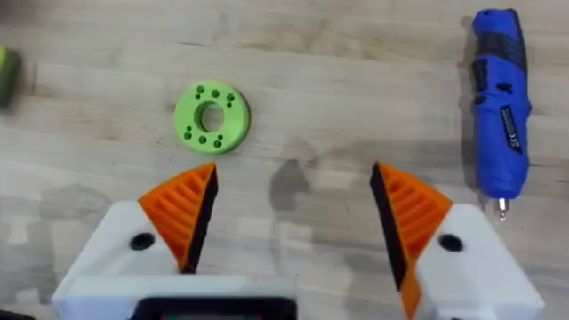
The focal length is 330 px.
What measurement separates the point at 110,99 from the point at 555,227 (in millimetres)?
553

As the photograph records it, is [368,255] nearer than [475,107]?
No

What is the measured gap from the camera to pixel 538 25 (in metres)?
0.37

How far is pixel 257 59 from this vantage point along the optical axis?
0.41 m

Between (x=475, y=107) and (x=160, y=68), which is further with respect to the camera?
(x=160, y=68)

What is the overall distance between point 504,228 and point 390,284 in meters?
0.14

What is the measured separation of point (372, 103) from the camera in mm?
387

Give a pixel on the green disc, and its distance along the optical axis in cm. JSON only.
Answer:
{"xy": [212, 117], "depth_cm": 40.7}

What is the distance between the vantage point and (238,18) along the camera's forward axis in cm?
41.0

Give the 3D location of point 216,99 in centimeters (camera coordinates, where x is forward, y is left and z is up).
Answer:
(38.6, 8.5, 6.7)

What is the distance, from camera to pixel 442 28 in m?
0.38

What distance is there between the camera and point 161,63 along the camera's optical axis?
16.48 inches

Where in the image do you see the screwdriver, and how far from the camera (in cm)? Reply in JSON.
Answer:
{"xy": [498, 112], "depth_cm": 33.4}

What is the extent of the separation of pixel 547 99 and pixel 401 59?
167 millimetres

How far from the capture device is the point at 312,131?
39.4cm

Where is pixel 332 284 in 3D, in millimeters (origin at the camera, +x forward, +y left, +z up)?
(385, -52, -153)

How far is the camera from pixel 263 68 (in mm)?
404

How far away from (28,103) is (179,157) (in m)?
0.23
